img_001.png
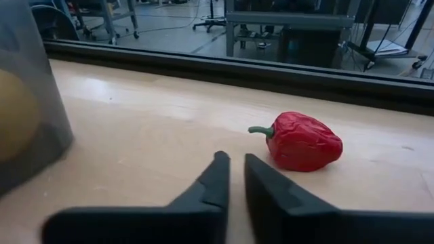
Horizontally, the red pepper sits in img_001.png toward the right.
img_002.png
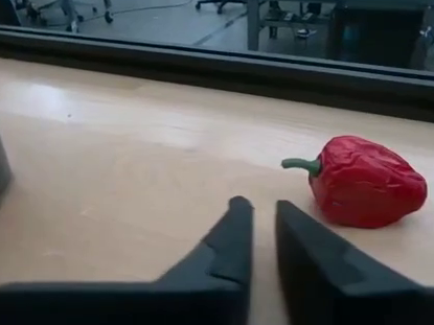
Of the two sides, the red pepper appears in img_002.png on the right.
